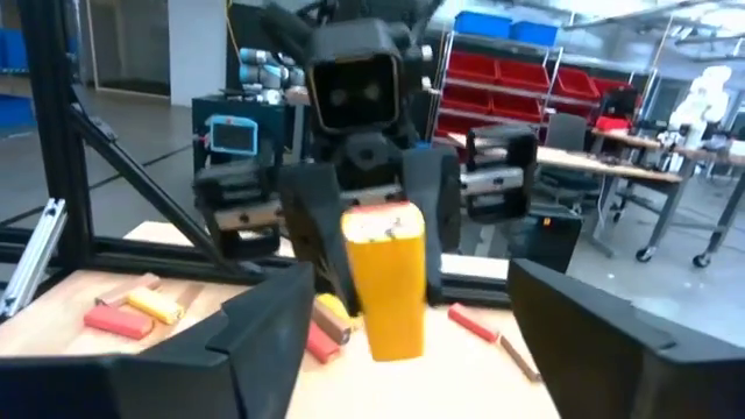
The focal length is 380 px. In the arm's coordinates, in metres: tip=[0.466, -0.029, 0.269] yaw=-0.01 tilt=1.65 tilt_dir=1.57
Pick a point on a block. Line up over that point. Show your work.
Block: pixel (390, 279)
Where the gripper would land: below the image
Offset right in the image ≈ -0.005 m
Offset up in the image ≈ 0.009 m
Image right, in the arm's axes = (cos(yaw), sin(yaw)) = (cos(-0.01), sin(-0.01)) = (1.000, -0.010)
Image up, in the arm's axes = (-sin(yaw), cos(yaw)) = (0.010, 1.000)
Move = offset right * image right + offset up * image up = -0.005 * (1.000, -0.010) + 0.009 * (0.010, 1.000) = (-0.005, 0.009) m
Target = tip + move = (0.466, -0.029) + (-0.005, 0.009) = (0.461, -0.020) m
Distance to move = sqrt((-0.005)^2 + 0.009^2) = 0.010 m
Lined up already (within 0.02 m)? 0.010 < 0.02, so yes
